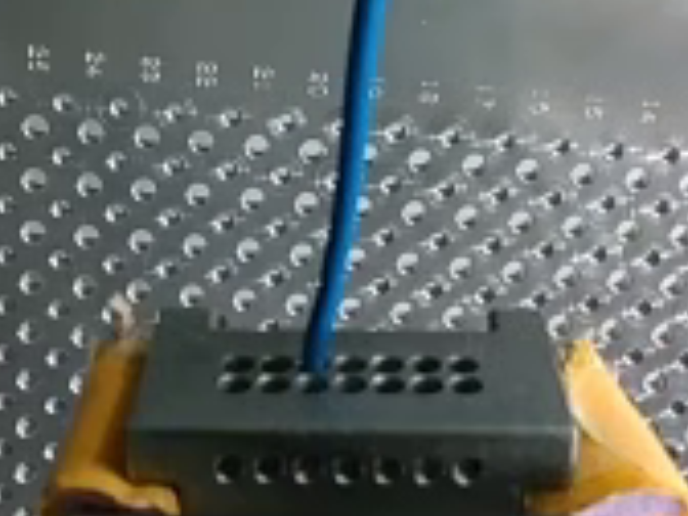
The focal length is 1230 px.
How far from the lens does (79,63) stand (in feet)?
1.422

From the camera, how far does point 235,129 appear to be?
442mm

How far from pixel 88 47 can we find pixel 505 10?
0.148 meters

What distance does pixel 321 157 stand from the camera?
1.466 feet

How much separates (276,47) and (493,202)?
98mm

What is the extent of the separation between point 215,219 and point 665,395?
0.187 m

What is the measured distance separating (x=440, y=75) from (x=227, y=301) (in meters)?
0.116

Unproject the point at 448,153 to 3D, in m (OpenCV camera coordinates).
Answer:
(0.038, -0.038, 0.446)

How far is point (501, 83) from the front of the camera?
17.25 inches

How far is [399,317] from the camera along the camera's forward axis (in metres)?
0.470

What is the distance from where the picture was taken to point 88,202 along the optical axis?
451mm

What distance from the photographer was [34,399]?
1.566ft

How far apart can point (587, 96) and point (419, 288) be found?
94 millimetres

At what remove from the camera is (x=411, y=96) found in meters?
0.439

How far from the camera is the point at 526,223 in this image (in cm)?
45.9

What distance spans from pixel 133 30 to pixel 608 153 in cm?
17.7

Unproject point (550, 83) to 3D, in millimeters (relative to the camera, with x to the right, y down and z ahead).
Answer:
(74, -62, 439)

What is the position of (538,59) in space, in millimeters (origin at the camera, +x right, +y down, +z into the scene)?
(69, -71, 435)
